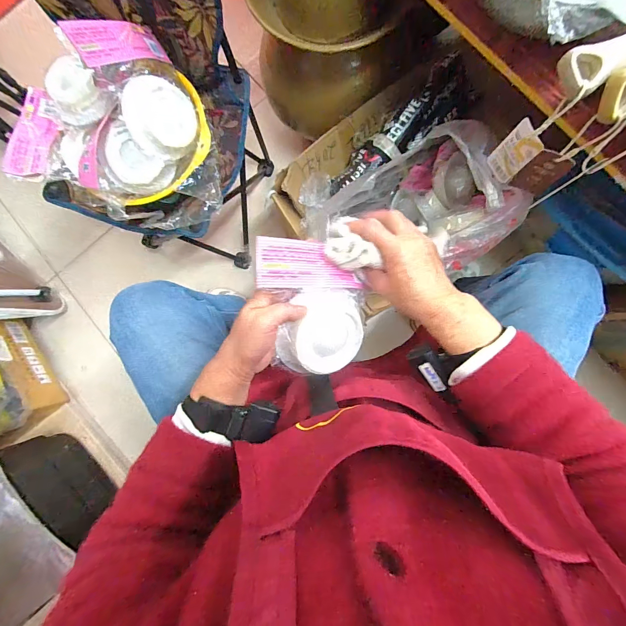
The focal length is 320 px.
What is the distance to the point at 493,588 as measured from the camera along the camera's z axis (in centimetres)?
15.4

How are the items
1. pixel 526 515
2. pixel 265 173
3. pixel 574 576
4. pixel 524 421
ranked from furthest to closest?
pixel 265 173, pixel 524 421, pixel 526 515, pixel 574 576

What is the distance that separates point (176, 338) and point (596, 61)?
49.0 cm

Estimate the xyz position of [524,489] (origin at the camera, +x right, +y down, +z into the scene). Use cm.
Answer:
(12.8, 10.7, 19.6)

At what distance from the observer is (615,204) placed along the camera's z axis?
23.49 inches

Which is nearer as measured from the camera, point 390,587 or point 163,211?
point 390,587

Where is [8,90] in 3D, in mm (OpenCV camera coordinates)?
(-839, -614, 895)

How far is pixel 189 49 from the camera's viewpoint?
0.54 meters

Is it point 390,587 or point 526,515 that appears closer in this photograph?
point 390,587

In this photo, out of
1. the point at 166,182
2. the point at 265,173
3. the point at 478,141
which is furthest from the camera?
the point at 265,173

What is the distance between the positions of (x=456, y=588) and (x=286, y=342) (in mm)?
253

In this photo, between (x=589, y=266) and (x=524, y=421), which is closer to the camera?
(x=524, y=421)

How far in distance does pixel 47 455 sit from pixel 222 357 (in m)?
0.76

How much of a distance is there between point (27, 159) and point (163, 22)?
0.31 metres

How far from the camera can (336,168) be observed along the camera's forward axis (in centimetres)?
71.9

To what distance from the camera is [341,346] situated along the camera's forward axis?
38.8cm

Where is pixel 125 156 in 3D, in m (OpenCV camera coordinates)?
(-0.305, -0.255, 0.527)

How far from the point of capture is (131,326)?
16.71 inches

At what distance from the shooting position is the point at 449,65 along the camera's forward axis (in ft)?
1.94

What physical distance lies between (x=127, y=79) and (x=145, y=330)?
14.59 inches

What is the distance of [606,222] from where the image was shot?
2.024 feet

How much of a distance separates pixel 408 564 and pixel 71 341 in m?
1.04

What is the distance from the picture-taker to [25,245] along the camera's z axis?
95.3 cm
